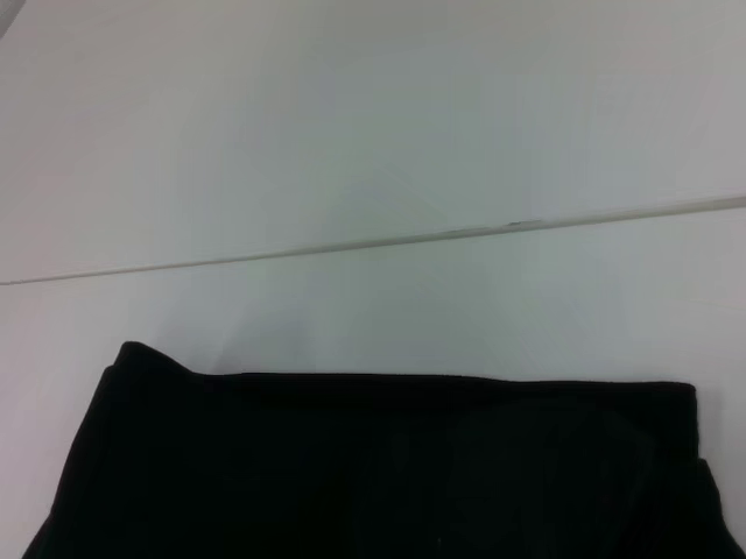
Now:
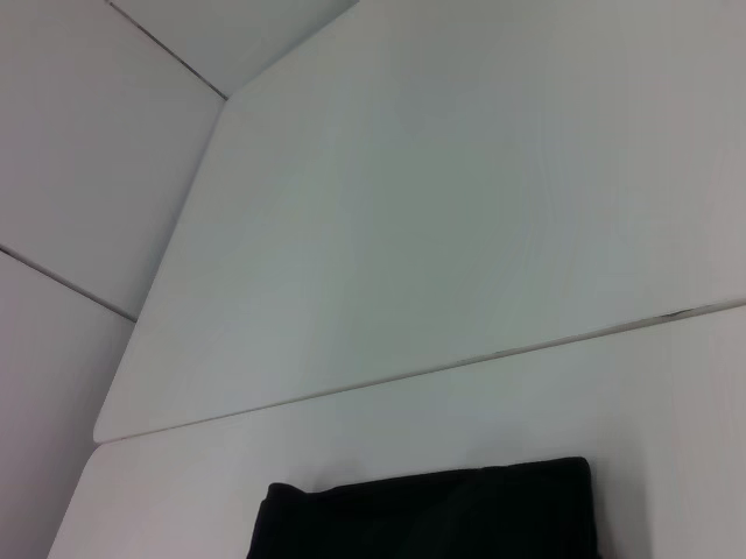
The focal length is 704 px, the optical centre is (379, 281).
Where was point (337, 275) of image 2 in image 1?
[253, 108]
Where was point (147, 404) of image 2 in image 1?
out of view
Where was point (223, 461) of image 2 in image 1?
[44, 338]
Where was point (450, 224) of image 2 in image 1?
[438, 55]
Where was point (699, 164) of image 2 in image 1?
out of view
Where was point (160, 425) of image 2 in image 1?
out of view
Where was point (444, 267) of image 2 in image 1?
[427, 108]
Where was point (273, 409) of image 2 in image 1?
[134, 274]
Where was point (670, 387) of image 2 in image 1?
out of view
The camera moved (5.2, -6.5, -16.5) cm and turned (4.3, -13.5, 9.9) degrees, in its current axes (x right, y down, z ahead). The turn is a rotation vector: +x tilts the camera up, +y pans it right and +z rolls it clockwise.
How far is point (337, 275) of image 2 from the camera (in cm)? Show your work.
Same point in image 1: (253, 108)
Lens distortion: small
With the camera's turn undone = (253, 108) rotated by (-4.3, 13.5, -9.9) degrees = (398, 175)
Parallax in y = 175 - 275 = -100 px
Pixels from centre = 175 - 281 = -106 px
Depth = (focal length × move down - pixels from centre × move ahead) / parallax = (704 × (-6.5) - (-106) × (-16.5)) / (-100) = (-4576 - 1749) / (-100) = -6325 / (-100) = 63.2 cm
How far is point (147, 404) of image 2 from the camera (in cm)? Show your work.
Same point in image 1: out of view, so can't triangulate
Estimated depth ≈ 77.1 cm
